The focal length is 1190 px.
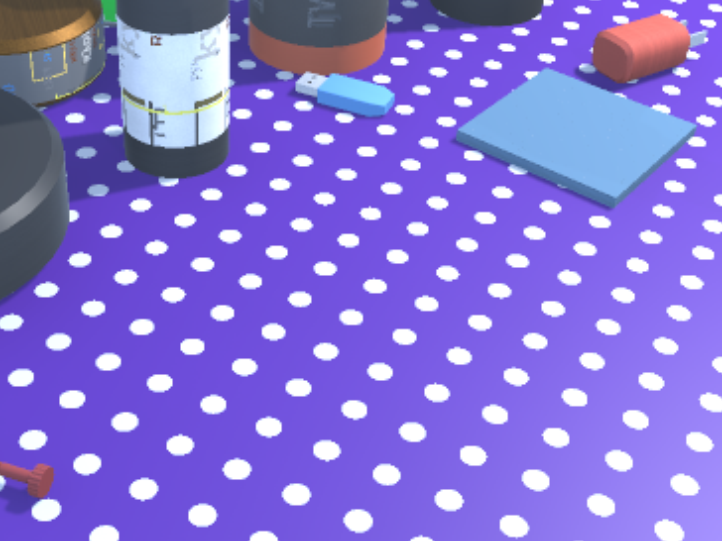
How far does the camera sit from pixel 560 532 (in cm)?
35.4

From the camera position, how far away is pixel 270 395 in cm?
38.9

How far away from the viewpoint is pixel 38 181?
1.362 ft

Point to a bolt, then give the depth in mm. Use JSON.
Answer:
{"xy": [32, 478], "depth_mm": 343}

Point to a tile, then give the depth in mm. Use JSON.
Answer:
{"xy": [578, 135], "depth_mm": 520}

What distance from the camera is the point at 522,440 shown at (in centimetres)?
38.2

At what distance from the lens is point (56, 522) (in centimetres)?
34.2
